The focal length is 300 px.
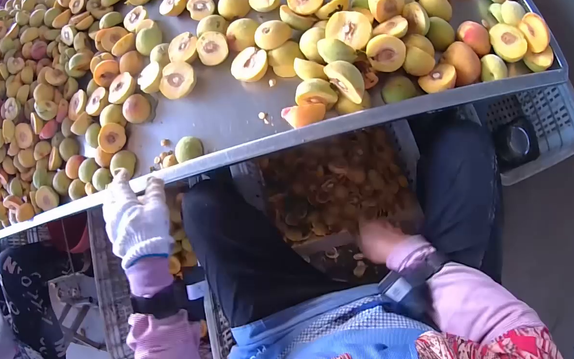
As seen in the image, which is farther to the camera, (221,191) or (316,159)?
(316,159)

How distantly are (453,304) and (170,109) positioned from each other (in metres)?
0.544

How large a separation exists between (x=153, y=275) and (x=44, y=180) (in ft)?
1.586

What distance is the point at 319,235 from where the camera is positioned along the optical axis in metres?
0.614

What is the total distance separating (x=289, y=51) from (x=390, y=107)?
18.1 centimetres

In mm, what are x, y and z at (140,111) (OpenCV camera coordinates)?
(-267, -130, 493)

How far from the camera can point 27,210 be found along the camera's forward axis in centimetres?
51.6

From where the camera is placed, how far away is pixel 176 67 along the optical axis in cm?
47.1

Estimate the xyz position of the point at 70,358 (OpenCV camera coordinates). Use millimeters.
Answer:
(-1022, 884, 962)

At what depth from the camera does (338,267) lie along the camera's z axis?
30.28 inches

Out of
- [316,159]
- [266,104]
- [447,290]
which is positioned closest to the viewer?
[447,290]

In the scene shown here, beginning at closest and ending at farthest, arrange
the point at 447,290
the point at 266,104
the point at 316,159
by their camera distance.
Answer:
the point at 447,290
the point at 266,104
the point at 316,159

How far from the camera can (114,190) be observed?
35.4 centimetres

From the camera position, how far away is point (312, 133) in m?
0.387

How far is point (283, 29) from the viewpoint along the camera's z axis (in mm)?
434

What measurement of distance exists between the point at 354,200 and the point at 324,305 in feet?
0.943

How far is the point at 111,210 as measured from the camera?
0.339m

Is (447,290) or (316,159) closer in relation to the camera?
(447,290)

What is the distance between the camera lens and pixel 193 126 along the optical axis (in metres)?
0.485

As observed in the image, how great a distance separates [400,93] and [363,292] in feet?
0.897

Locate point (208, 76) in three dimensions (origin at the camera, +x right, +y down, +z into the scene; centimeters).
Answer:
(-13.9, -18.9, 50.9)

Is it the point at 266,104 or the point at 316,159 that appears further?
the point at 316,159

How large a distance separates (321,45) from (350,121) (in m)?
0.117
